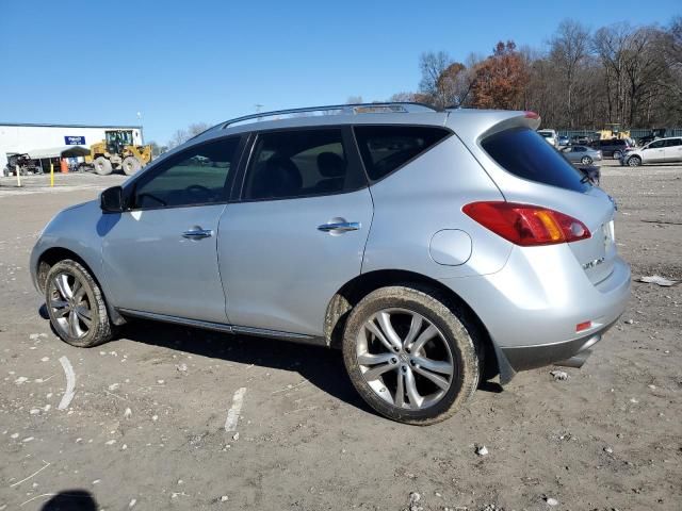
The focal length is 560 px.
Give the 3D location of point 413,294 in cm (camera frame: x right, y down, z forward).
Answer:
(41, 22, 317)

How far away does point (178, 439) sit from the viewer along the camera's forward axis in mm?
3320

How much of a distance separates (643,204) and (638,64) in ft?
256

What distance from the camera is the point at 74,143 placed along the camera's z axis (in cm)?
7262

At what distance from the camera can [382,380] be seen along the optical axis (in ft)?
11.2

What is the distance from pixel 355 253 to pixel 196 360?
6.48ft

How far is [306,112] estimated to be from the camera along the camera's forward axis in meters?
3.85

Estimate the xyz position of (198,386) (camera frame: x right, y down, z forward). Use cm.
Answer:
(-102, 94, 404)

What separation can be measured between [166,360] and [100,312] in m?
0.71

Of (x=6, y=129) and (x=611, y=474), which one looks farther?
(x=6, y=129)

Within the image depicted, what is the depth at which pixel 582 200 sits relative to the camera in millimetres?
3260

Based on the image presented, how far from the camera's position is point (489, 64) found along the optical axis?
78562mm

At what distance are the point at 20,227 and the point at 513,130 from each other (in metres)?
13.4

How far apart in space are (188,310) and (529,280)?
2.41 metres

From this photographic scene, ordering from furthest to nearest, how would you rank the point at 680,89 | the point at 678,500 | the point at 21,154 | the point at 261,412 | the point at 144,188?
the point at 680,89 → the point at 21,154 → the point at 144,188 → the point at 261,412 → the point at 678,500

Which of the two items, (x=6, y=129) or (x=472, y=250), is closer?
(x=472, y=250)

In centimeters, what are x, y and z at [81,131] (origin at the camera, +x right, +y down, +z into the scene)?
(-3443, -1647, 7475)

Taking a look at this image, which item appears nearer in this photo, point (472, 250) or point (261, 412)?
point (472, 250)

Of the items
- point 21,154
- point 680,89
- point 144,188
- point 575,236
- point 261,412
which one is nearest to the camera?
point 575,236

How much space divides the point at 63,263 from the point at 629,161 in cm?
3512

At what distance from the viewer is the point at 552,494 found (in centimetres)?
266

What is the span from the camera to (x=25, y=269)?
330 inches

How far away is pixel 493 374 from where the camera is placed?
11.1 feet
